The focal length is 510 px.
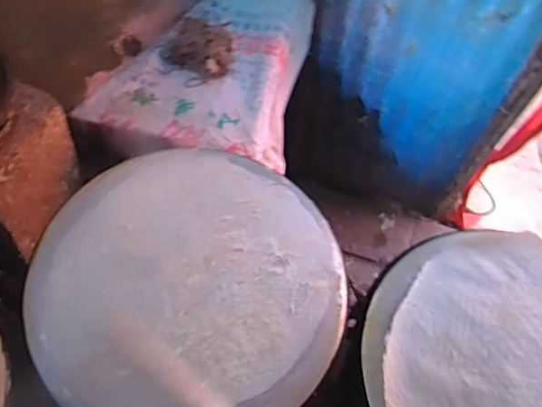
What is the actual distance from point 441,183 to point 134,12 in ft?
3.181

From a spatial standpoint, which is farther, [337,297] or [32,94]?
[32,94]

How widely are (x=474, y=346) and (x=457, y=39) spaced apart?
0.679 metres

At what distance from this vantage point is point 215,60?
3.029ft

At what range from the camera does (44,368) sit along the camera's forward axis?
549 mm

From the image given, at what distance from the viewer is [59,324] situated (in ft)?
1.864

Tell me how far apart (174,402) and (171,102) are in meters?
0.551

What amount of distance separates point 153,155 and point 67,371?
11.53 inches

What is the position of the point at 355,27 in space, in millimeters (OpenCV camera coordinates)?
(180, -381, 1148)

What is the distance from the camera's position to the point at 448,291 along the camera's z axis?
667 mm

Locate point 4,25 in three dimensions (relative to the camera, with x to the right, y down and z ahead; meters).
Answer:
(-0.411, -0.272, 0.764)

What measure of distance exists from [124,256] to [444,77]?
0.856 m

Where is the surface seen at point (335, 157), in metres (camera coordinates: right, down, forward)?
(0.182, -0.131, 1.509)

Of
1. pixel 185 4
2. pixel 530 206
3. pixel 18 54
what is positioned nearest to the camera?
pixel 18 54

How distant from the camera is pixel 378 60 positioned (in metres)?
1.193

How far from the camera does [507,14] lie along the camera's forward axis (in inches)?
39.15

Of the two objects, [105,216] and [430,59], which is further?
[430,59]

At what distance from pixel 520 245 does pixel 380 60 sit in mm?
625

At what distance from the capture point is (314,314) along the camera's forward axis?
1.972 feet

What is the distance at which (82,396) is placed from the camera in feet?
1.767

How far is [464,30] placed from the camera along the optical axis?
3.449 ft

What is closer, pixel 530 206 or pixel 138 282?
pixel 138 282

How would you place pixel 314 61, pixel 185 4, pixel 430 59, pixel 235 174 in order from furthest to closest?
pixel 314 61 → pixel 430 59 → pixel 185 4 → pixel 235 174
